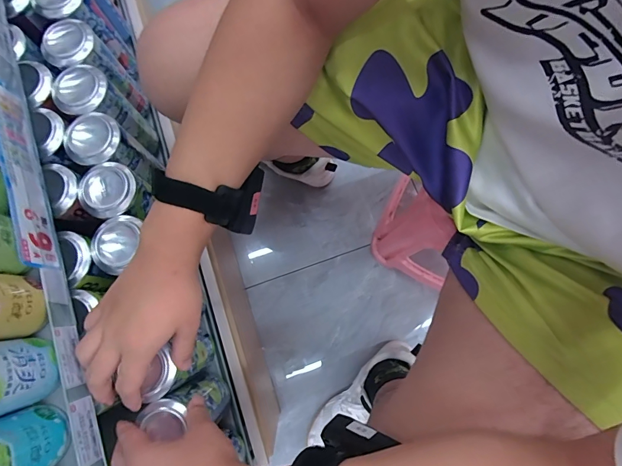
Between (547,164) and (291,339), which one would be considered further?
(291,339)

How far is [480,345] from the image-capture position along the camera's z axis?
333 mm

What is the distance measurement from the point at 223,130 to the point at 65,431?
292 millimetres

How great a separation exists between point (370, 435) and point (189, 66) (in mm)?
370

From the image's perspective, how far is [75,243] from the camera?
0.405m

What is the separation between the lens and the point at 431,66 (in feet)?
1.167

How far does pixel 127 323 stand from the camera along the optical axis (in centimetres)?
32.0

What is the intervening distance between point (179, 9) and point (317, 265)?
598 millimetres

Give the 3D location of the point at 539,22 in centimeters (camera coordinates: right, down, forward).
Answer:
(15.6, -14.4, 24.9)

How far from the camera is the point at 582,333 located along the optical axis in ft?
0.994

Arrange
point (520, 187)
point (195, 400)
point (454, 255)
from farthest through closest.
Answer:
1. point (454, 255)
2. point (195, 400)
3. point (520, 187)

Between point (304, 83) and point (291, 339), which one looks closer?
point (304, 83)

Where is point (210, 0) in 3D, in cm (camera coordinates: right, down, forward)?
(-9.9, -22.9, 36.0)

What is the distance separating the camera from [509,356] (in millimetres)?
311

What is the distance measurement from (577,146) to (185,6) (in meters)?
0.371

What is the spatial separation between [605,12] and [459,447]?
28.3 centimetres

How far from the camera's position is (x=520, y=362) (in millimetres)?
305

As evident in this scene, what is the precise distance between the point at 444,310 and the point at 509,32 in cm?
27.1

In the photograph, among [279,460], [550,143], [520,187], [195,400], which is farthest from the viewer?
[279,460]

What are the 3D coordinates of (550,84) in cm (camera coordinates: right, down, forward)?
(17.5, -10.8, 26.6)

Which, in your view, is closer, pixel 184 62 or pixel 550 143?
pixel 550 143

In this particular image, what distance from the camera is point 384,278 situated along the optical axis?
2.810ft

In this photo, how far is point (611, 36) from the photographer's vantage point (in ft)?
0.727
